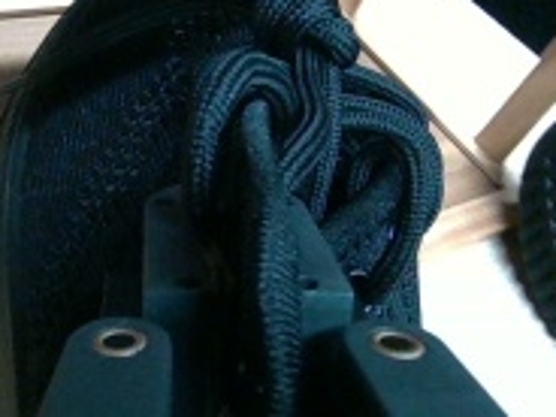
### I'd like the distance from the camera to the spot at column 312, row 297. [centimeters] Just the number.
8.3

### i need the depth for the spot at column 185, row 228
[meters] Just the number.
0.097

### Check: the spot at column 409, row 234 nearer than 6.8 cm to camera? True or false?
False

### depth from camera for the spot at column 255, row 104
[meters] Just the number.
0.098

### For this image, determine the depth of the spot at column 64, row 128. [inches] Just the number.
5.0

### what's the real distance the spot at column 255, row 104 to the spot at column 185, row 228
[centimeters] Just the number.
2.1

